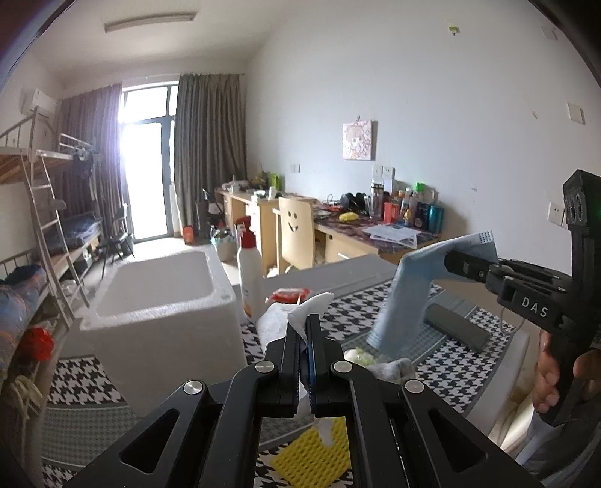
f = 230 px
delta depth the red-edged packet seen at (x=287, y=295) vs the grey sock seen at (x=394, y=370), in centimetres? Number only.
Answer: 21.3
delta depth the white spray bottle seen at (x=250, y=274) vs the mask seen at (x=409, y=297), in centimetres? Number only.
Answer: 18.6
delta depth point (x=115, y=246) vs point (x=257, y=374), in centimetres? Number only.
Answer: 220.0
